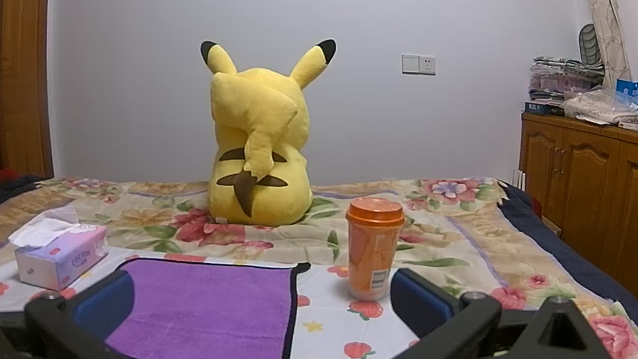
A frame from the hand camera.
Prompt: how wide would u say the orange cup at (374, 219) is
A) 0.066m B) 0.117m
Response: A) 0.066m

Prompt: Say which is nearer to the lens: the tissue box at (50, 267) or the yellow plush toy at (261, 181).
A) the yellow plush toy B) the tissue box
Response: B) the tissue box

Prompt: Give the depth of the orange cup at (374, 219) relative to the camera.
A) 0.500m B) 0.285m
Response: A) 0.500m

